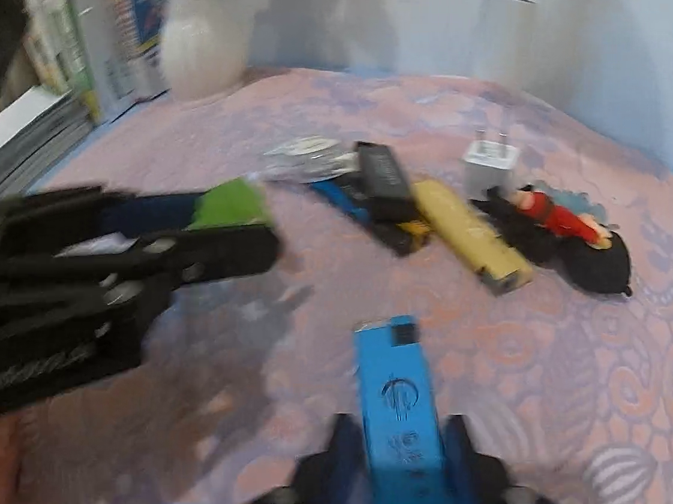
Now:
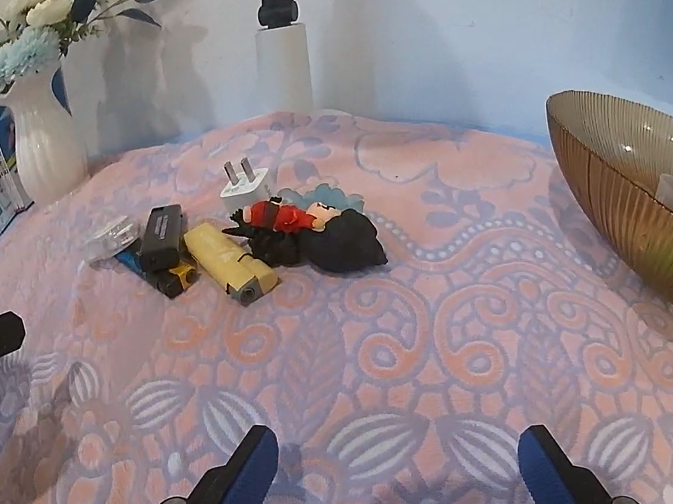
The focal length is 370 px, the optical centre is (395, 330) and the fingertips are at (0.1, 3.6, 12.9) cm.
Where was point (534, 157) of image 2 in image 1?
out of view
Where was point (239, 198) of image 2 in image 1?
[488, 170]
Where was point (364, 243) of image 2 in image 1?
[623, 272]
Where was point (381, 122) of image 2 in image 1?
[587, 128]
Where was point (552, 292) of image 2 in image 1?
out of view
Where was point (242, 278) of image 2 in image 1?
[504, 266]
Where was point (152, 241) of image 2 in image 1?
[380, 184]
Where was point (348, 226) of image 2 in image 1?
[619, 250]
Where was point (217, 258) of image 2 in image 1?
[463, 230]
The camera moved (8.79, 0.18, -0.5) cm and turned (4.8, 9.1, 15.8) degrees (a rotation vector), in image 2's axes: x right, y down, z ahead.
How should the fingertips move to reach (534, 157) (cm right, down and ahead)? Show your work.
In image 1: out of view, so can't triangulate
Depth by eye ≈ 27.0 cm
Right of the camera ≈ 11.6 cm
Down from the camera ≈ -14.6 cm
From the fingertips = (right, down, depth) - fingertips = (11.6, -14.6, 27.0) - (0.1, 3.6, 12.9) = (11.5, -18.2, 14.1) cm
Between the fingers? no
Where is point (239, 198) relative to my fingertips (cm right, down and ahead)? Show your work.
In image 1: (488, 170)
Lens distortion: too large to triangulate
Depth by eye ≈ 19.0 cm
Right of the camera ≈ -9.0 cm
Down from the camera ≈ -7.7 cm
From the fingertips = (right, down, depth) - fingertips = (-9.0, -7.7, 19.0) - (0.1, 3.6, 12.9) = (-9.1, -11.3, 6.1) cm
Between the fingers? no
